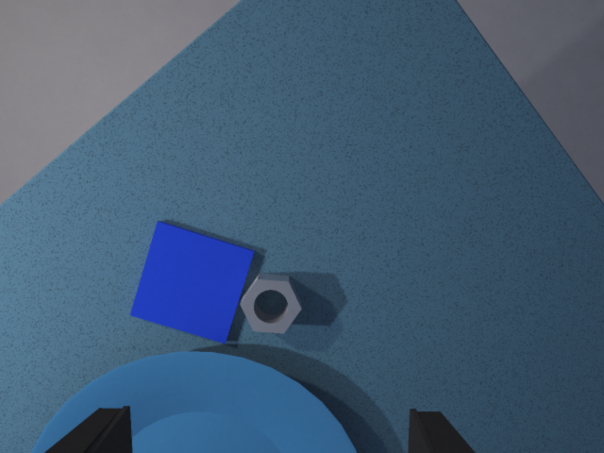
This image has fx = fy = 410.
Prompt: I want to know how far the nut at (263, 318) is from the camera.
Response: Approximately 30.3 cm.

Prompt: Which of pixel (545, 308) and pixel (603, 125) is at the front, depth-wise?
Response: Pixel (545, 308), I think.

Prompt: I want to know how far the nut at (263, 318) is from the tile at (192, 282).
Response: Best guess: 6.0 cm.

